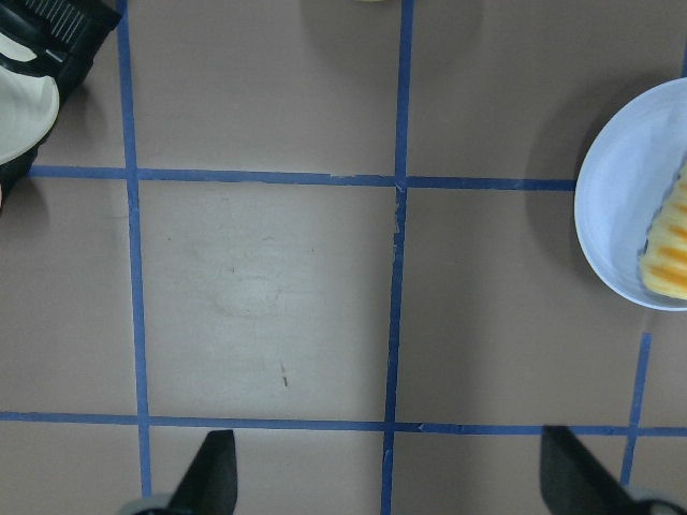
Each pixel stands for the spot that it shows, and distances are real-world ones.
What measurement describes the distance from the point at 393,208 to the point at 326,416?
0.21 m

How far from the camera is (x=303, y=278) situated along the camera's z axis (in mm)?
461

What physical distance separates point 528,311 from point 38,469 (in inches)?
20.04

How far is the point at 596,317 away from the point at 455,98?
243mm

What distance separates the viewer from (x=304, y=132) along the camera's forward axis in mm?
435

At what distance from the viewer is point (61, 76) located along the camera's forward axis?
402mm

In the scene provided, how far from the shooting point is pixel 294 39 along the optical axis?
0.42 m

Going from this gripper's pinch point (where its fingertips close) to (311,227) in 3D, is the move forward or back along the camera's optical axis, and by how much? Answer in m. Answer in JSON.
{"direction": "forward", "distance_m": 0.292}

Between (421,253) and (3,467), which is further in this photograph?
(3,467)

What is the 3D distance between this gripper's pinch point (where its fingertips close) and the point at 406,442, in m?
0.36

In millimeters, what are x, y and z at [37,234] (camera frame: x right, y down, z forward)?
(-282, -23, 452)

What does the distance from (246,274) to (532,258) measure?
0.26 m

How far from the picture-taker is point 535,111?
1.419 ft

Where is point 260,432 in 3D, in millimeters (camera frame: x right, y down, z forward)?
(-85, 171, 491)

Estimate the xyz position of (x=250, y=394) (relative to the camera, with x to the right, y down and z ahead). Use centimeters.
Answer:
(-9.3, 13.1, 48.3)

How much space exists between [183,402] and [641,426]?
45.2 centimetres

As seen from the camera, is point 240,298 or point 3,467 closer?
point 240,298

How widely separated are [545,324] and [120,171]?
414 millimetres

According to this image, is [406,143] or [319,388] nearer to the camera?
[406,143]

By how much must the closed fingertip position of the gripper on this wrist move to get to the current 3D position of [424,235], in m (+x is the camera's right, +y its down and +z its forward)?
(0.059, -0.079, 0.293)

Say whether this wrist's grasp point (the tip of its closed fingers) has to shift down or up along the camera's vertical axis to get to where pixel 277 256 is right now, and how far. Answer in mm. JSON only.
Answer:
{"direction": "up", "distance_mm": 60}

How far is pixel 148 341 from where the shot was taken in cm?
47.3

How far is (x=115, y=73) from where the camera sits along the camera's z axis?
426mm

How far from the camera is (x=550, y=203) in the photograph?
1.471 feet

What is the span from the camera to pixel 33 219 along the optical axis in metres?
0.45
